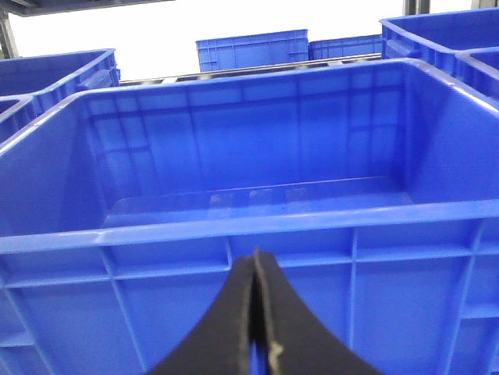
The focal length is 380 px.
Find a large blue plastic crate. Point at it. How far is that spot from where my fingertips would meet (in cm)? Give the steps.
Where the fingertips would meet: at (254, 283), depth ≈ 11.7 cm
Large blue plastic crate: at (281, 47), depth ≈ 138.8 cm
Forward = object depth − fingertip depth = 138.8 − 11.7 = 127.1 cm
Right of the fingertips ≈ 10.6 cm
Down from the fingertips ≈ -50.9 cm
Total distance = √(forward² + right² + down²) = √(127.1² + 10.6² + (-50.9)²) = 137.3 cm
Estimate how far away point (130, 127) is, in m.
0.497
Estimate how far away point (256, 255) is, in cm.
11.4
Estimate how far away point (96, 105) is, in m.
0.484
